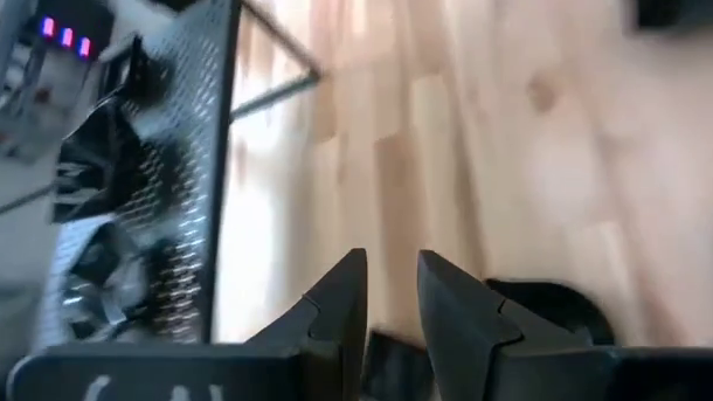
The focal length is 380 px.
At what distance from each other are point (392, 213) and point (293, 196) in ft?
0.39

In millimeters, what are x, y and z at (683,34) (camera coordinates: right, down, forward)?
(228, -116, 259)

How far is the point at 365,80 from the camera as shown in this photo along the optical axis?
1.312 feet

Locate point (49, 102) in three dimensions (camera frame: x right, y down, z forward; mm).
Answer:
(-2393, -766, 2969)

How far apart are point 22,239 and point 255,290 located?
3287 mm

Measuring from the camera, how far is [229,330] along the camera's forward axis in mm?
399

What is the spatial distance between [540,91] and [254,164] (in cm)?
31.2

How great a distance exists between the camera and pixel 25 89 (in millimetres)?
2840

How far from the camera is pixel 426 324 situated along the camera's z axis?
0.09 m

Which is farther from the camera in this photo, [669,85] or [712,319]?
[669,85]

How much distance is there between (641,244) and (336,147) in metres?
0.27

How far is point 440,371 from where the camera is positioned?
83 mm

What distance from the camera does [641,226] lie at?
24.1 cm

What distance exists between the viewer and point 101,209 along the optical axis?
0.29m

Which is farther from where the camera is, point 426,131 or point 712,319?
point 426,131

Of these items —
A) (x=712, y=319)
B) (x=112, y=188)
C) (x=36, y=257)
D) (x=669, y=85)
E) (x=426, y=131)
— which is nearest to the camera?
(x=712, y=319)

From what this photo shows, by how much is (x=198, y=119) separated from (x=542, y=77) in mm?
275

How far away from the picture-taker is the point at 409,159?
34.4 centimetres

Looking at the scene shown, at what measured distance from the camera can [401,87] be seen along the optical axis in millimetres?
373

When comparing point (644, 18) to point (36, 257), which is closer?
point (644, 18)

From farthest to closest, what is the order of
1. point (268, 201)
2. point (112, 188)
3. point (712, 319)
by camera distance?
1. point (268, 201)
2. point (112, 188)
3. point (712, 319)

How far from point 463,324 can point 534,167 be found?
9.83 inches

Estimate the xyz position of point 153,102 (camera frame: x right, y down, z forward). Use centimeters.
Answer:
(-18.0, -8.7, 33.7)
